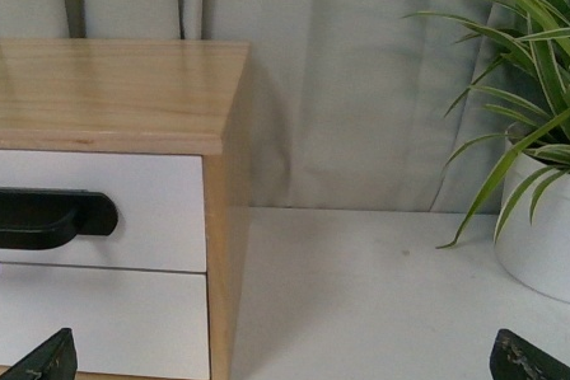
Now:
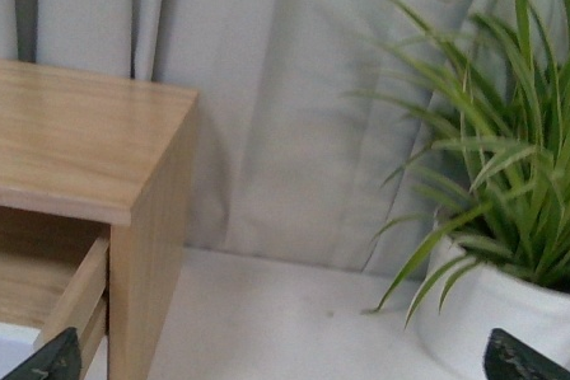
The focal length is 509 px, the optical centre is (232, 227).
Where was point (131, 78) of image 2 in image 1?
[182, 38]
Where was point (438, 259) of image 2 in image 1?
[516, 178]
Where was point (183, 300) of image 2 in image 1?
[257, 254]
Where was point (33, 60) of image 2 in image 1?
[84, 36]
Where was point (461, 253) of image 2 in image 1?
[541, 167]
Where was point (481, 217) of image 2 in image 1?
[558, 129]
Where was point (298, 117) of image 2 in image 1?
[351, 57]
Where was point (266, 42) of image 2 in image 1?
out of view
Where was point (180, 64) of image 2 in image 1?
[227, 18]
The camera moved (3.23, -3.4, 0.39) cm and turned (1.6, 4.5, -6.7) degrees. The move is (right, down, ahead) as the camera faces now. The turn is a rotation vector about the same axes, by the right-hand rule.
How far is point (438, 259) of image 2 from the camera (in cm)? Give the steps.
Same point in image 1: (516, 178)
Lens distortion: small
Without the rotation = (516, 178) rotated by (-1.6, -4.5, 6.7) degrees = (468, 224)
Disparity in y = 224 − 259 = -35 px
Pixels from centre = 224 − 227 = -3 px
Depth = (focal length × move down − pixels from centre × move ahead) ÷ disparity = (509 × (-3.4) − (-3) × 0.39) ÷ (-35) = (-1730.6 − (-1.17)) ÷ (-35) = -1729.43 ÷ (-35) = 49.4 cm
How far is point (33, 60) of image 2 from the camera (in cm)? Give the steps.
Same point in image 1: (84, 36)
Lens distortion: small
Without the rotation = (84, 36) rotated by (-1.6, -4.5, 6.7) degrees = (65, 29)
Disparity in x = 65 − 33 = 32 px
Pixels from centre = 65 − 232 = -167 px
Depth = (focal length × move right − pixels from centre × move ahead) ÷ disparity = (509 × 3.23 − (-167) × 0.39) ÷ 32 = (1644.07 − (-65.13)) ÷ 32 = 1709.2 ÷ 32 = 53.4 cm
